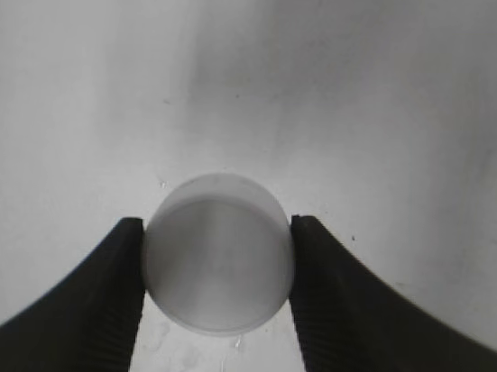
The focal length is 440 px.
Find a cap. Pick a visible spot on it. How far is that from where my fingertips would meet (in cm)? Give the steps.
Where the fingertips would meet: pixel (218, 250), depth ≈ 12.1 cm
Cap: pixel (217, 254), depth ≈ 10.0 cm
Ahead = object depth - fingertip depth = 10.0 - 12.1 = -2.1 cm
Right of the fingertips ≈ 0.0 cm
Down from the fingertips ≈ -0.4 cm
Distance = √(ahead² + right² + down²) = √((-2.1)² + 0.0² + (-0.4)²) = 2.1 cm
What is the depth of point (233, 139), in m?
0.157
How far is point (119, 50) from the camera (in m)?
0.153
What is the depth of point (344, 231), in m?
0.162
